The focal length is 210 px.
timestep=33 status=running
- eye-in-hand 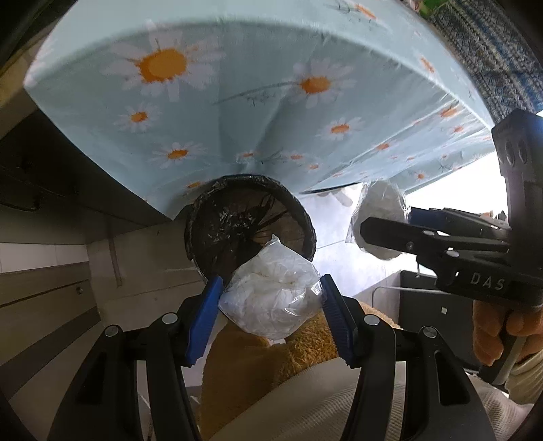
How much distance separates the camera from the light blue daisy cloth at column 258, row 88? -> 0.122 m
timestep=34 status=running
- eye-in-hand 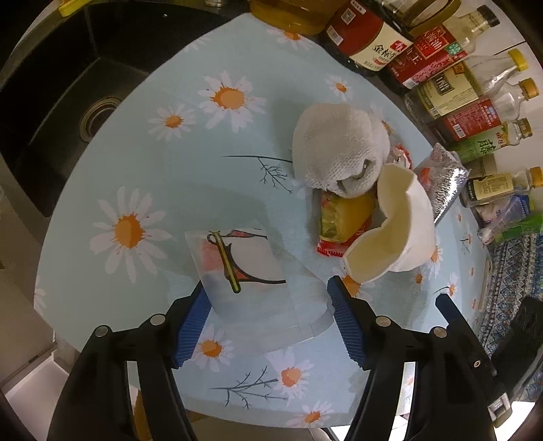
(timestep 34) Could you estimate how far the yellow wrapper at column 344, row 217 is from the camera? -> 0.154 m
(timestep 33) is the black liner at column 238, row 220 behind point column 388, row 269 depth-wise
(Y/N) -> N
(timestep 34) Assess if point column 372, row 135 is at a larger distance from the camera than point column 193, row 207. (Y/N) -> N
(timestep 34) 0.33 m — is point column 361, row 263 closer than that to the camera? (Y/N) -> Y
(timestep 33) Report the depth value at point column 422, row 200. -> 1.324 m
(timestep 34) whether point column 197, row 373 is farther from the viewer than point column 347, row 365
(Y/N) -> N
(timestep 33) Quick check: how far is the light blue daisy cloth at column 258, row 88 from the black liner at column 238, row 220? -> 0.396 m
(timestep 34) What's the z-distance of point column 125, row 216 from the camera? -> 0.123 m
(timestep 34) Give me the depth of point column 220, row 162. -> 0.148 m
